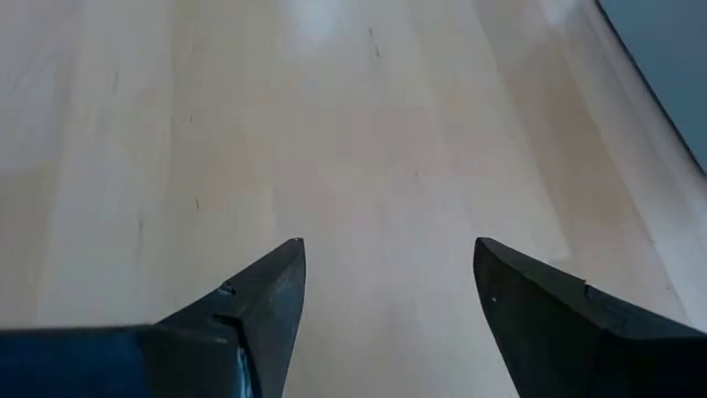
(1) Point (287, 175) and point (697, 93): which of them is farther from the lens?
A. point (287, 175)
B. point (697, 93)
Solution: B. point (697, 93)
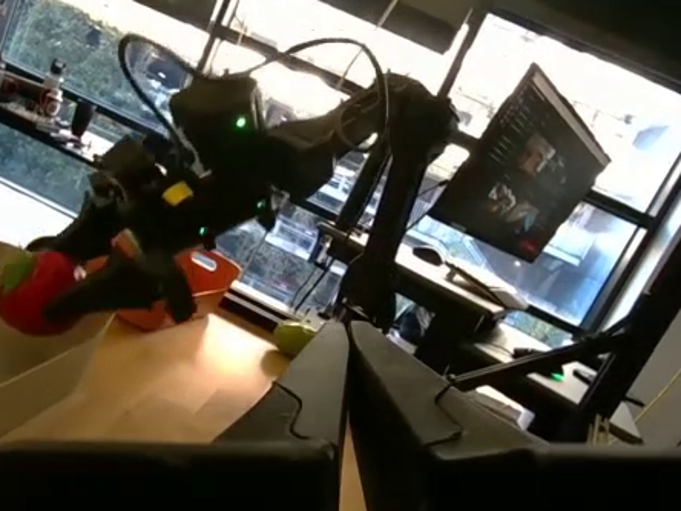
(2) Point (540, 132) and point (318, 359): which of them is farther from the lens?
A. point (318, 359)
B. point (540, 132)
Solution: B. point (540, 132)
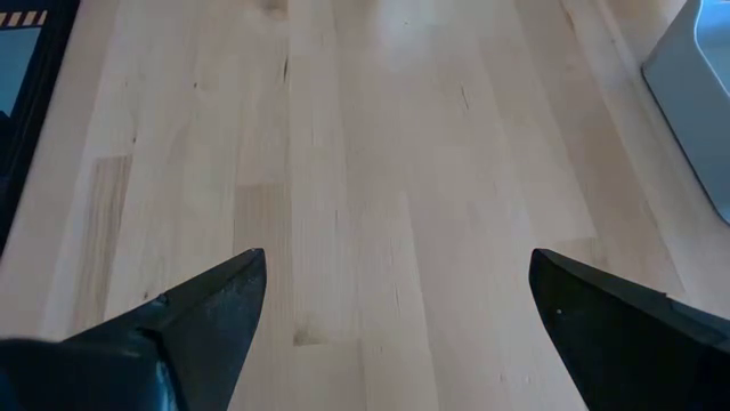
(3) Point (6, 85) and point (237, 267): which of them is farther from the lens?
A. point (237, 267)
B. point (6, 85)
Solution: B. point (6, 85)
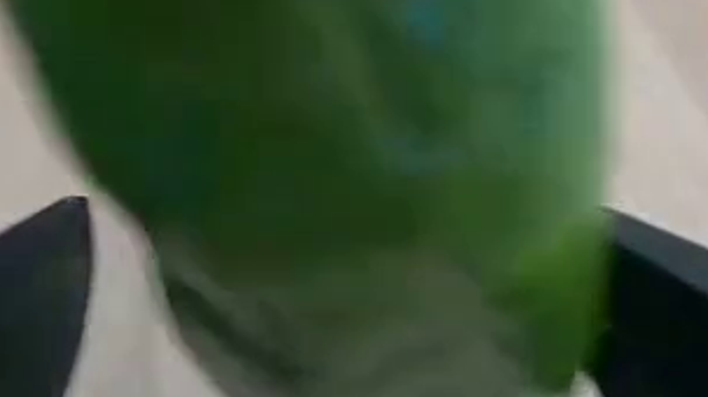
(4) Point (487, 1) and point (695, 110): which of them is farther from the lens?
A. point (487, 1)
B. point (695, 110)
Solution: B. point (695, 110)
